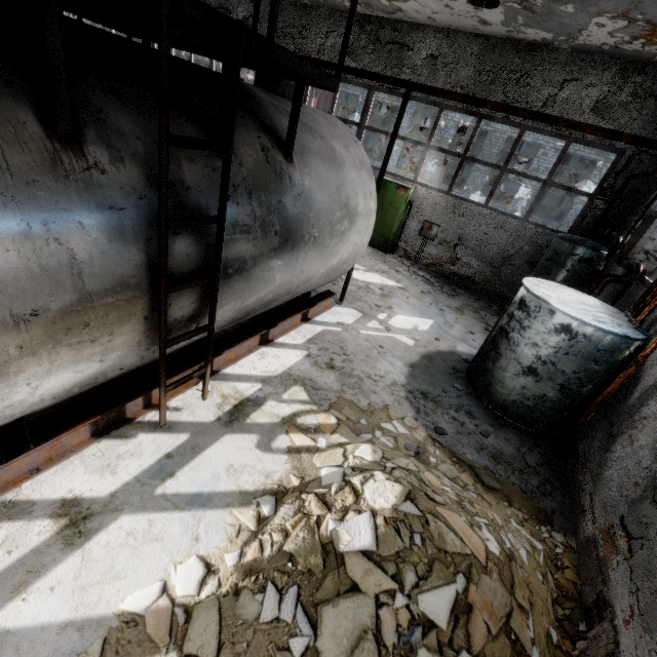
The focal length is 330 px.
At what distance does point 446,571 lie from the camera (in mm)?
2670

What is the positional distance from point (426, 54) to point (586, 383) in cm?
1098

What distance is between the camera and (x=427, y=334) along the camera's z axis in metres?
7.99

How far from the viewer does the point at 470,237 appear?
11.6m

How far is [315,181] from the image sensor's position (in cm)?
464

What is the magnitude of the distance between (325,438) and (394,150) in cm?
3602

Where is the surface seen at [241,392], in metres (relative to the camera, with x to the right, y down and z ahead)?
(-1.27, 0.94, 4.82)

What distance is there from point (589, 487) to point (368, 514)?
11.8 feet

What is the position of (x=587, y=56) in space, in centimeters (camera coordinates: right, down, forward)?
(689, -721, 873)

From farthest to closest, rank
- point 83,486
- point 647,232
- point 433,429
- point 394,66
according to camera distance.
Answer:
1. point 394,66
2. point 647,232
3. point 433,429
4. point 83,486

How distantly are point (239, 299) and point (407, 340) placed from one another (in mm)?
4468

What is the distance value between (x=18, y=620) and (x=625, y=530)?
18.3 ft

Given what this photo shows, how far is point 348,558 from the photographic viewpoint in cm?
272

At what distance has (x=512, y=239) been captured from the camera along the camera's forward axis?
1097 centimetres

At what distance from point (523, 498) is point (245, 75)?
33995 millimetres

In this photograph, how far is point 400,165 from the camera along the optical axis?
3672 cm

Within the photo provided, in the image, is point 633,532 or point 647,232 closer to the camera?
point 633,532

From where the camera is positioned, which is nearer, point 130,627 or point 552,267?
point 130,627

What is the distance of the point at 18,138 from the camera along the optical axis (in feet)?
6.57

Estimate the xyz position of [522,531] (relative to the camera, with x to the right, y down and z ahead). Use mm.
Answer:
(2379, 2493, 4039)

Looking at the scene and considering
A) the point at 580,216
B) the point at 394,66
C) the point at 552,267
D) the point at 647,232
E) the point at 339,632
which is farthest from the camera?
the point at 394,66

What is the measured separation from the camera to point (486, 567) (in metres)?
2.83
